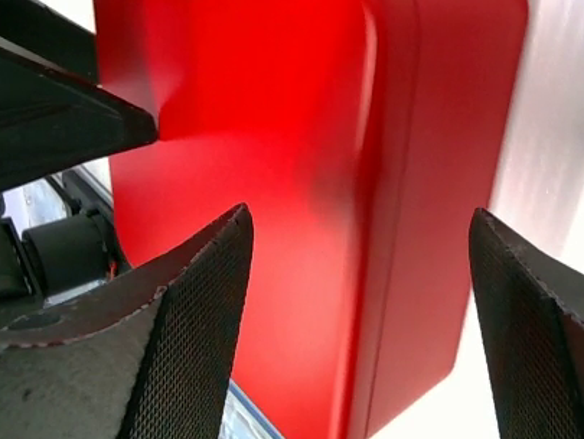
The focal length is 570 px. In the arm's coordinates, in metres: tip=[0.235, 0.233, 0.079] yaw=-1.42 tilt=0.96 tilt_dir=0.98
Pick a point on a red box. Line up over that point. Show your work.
Red box: at (325, 65)
Where the gripper would land: (385, 211)
Gap right in the image ≈ -0.012 m
Gap up in the image ≈ 0.039 m
Image right, in the arm's axes = (cos(yaw), sin(yaw)) = (cos(-1.42), sin(-1.42)) = (0.150, -0.989)
Image up, in the arm's axes = (-sin(yaw), cos(yaw)) = (0.989, 0.150)
Move = gap right * image right + gap up * image up = -0.012 * (0.150, -0.989) + 0.039 * (0.989, 0.150) = (0.037, 0.018) m
Goal = tip + move = (0.235, 0.233) + (0.037, 0.018) = (0.272, 0.251) m
Distance to move = sqrt(0.037^2 + 0.018^2) = 0.041 m
Lined up before moving (within 0.02 m)? 0.041 >= 0.02, so no
